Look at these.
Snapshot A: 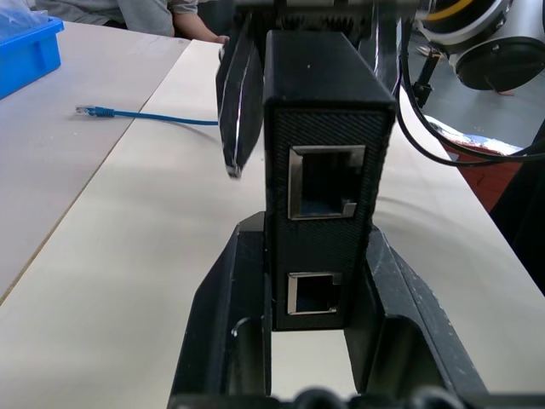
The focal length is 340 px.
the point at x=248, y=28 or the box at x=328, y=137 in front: The box at x=328, y=137.
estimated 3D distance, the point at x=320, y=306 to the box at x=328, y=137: 3.8 cm.
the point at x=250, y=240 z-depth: 7.7 cm.
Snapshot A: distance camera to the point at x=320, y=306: 7.5 cm.
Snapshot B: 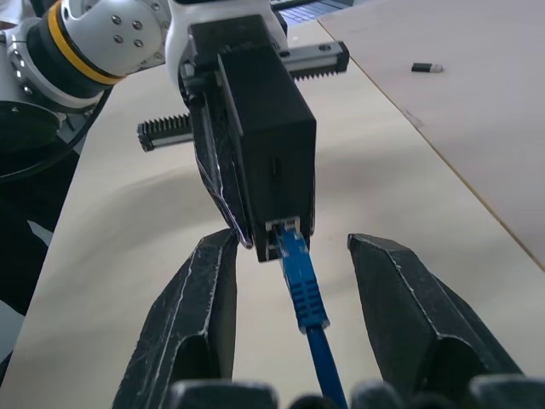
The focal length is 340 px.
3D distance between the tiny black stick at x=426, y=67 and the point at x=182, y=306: 41.9 cm.
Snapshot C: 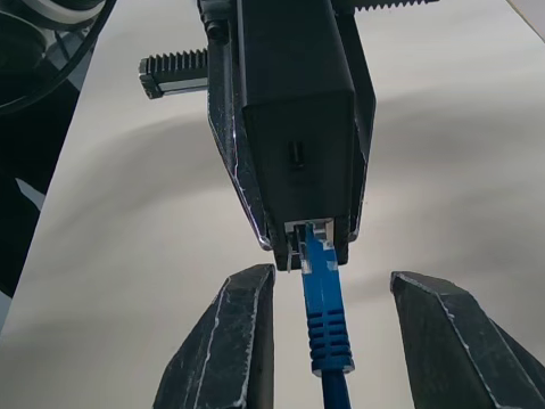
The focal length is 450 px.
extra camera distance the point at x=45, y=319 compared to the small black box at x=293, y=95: 18.1 cm.
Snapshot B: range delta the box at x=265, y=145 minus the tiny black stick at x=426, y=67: -29.8 cm.
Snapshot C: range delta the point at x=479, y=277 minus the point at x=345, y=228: 10.2 cm.
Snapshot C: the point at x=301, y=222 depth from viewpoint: 10.8 cm.
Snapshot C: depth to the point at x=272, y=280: 9.0 cm.
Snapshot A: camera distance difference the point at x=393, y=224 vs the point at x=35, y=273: 9.4 cm.
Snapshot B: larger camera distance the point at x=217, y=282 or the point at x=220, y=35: The point at x=220, y=35.
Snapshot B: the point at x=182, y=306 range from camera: 6.4 cm.
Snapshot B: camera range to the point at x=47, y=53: 21.1 cm.
